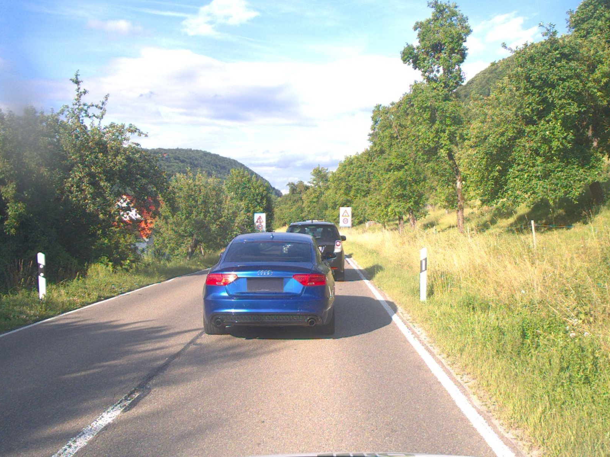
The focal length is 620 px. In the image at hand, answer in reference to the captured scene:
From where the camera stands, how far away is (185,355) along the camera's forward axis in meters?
7.41

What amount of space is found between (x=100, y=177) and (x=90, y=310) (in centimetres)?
1155

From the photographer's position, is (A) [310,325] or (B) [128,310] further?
(B) [128,310]

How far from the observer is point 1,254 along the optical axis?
51.8ft

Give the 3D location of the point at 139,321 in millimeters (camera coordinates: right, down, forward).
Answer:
(-2662, 1433, 10086)

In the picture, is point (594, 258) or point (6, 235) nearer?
point (594, 258)

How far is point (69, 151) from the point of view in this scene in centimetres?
2250

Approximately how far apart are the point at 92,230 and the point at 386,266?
1153 cm

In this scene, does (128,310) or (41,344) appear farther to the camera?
(128,310)

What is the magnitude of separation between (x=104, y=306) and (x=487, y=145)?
13.8 metres

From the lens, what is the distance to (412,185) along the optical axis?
39013 mm

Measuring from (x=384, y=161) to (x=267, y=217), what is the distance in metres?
36.8

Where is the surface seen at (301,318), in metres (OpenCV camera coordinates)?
(-0.04, 1.08, 7.77)

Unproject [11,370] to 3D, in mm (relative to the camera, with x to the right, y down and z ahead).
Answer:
(-3198, 1474, 6876)

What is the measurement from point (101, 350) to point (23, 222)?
964cm

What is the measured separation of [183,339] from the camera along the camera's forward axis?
27.1 ft

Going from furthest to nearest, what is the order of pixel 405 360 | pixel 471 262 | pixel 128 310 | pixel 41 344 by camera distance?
pixel 471 262, pixel 128 310, pixel 41 344, pixel 405 360

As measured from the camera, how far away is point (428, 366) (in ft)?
22.2

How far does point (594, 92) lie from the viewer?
1879 centimetres

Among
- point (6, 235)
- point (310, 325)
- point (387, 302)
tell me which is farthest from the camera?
point (6, 235)

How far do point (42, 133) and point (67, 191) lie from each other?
132 inches

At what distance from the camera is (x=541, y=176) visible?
2013 cm

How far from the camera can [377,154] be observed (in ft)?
147
